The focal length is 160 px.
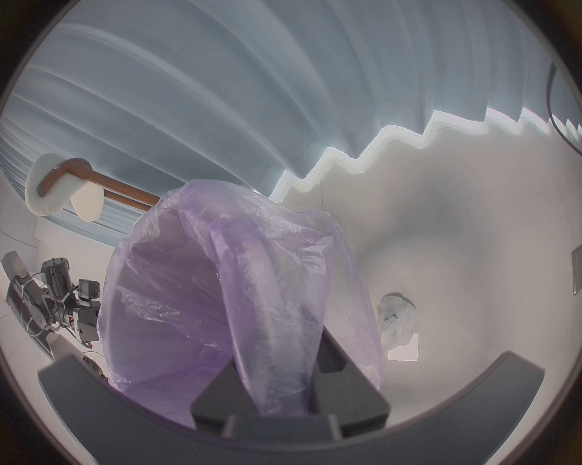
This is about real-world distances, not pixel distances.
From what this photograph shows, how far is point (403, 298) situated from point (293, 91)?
581 millimetres

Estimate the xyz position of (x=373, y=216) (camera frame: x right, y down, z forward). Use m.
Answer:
(0.226, -0.044, 0.403)

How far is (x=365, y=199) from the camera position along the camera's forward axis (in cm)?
43.2

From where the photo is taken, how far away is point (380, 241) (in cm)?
37.2

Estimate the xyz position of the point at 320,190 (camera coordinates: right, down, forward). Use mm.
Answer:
(103, -146, 542)

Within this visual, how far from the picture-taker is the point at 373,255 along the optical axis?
0.37 m

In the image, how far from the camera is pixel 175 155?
0.48 metres

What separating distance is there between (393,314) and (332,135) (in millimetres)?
510

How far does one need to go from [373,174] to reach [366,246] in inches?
8.97

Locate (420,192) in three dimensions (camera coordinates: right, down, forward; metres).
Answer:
(0.340, -0.106, 0.339)

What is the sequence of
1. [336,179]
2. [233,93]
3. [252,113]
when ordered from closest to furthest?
1. [233,93]
2. [252,113]
3. [336,179]

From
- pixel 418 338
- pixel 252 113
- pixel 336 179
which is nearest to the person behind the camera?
pixel 418 338

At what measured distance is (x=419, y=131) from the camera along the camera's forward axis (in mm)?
336

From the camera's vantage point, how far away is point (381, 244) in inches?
14.50

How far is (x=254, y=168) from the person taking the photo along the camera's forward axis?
22.12 inches

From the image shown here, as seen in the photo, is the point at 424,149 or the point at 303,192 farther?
the point at 303,192

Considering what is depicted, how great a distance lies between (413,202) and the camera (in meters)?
0.34

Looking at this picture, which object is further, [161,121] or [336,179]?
[336,179]

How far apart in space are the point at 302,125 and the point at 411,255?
469 mm

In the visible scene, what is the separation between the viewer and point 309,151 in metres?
0.50

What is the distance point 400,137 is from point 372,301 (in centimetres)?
51.1
